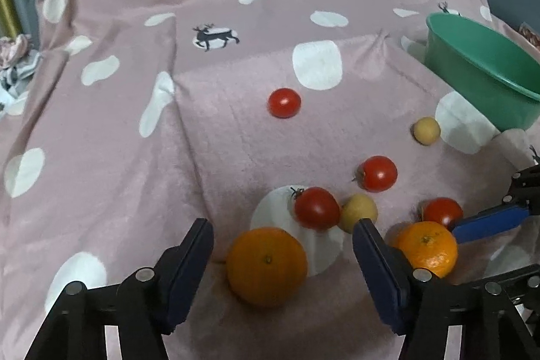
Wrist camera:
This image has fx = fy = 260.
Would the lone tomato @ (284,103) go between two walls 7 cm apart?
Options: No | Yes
Yes
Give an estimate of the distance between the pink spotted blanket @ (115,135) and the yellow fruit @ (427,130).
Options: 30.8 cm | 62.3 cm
30.8 cm
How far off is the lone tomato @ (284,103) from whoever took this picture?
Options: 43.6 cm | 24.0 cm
24.0 cm
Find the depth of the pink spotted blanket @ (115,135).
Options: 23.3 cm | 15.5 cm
23.3 cm
